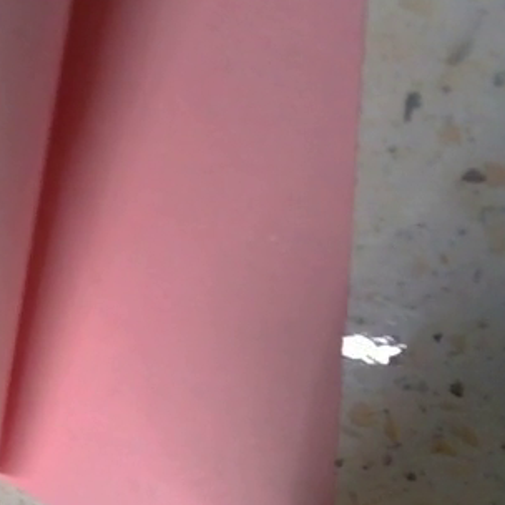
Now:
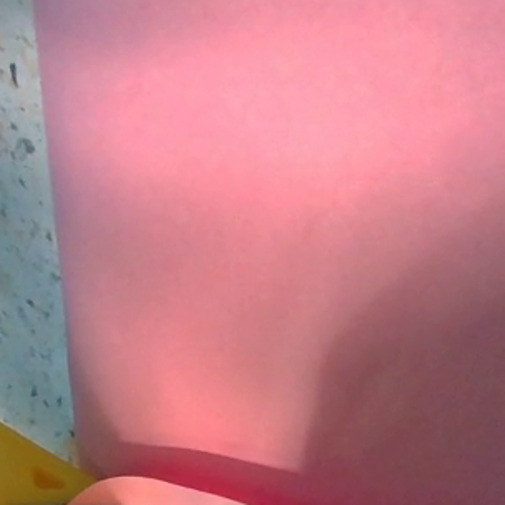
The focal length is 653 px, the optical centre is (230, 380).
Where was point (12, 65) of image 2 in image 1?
out of view
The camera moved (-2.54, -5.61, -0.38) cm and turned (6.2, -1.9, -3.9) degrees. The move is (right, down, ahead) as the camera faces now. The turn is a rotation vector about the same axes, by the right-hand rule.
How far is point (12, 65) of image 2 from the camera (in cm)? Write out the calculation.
Same point in image 1: out of view, so can't triangulate
Estimated depth ≈ 10.9 cm
